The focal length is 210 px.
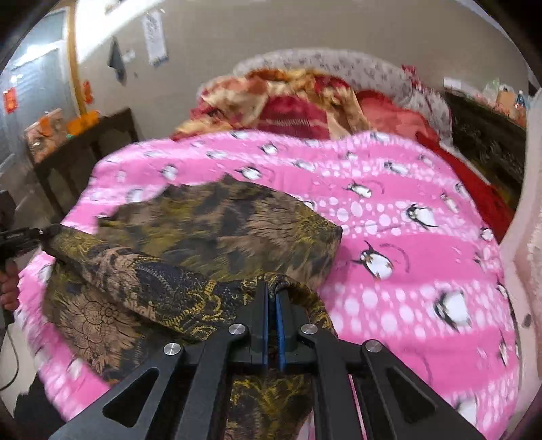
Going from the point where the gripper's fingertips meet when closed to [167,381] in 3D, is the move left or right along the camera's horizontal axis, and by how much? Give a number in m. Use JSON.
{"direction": "left", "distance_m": 0.032}

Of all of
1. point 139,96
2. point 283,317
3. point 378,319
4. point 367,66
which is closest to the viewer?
point 283,317

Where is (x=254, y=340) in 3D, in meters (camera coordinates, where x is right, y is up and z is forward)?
(-0.005, -0.040, 0.071)

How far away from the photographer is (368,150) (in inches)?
15.28

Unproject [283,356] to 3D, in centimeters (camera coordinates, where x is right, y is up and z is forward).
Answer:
(0.6, -4.4, 6.5)

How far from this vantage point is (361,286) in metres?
0.216

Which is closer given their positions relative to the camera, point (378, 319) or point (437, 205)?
point (378, 319)

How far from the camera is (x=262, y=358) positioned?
6.4 centimetres

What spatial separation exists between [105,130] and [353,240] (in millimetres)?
1953

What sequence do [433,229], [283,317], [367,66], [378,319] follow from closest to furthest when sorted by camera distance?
1. [283,317]
2. [378,319]
3. [433,229]
4. [367,66]

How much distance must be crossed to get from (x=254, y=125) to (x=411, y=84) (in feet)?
2.544

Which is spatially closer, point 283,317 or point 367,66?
point 283,317

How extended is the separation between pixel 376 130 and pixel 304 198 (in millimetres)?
577

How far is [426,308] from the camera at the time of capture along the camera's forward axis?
0.164m

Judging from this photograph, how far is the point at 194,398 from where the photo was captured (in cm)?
4.1

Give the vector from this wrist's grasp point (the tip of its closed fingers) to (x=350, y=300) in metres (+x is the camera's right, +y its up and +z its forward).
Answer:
(0.091, -0.038, 0.081)

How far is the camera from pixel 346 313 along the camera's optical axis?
20.1cm

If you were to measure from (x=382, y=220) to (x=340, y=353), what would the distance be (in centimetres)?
24.5

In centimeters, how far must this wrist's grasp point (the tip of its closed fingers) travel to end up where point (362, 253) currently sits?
16.5

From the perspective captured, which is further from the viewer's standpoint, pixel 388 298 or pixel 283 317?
pixel 388 298

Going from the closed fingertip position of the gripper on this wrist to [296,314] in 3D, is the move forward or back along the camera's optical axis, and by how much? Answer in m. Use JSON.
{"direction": "back", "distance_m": 0.040}

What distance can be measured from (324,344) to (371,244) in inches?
8.43

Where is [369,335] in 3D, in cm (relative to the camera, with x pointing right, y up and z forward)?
(10.2, -10.3, 17.4)

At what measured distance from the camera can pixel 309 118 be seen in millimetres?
665

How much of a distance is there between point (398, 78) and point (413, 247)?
89.7 centimetres

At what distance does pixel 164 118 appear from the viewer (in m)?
1.342

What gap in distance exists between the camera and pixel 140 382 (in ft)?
0.145
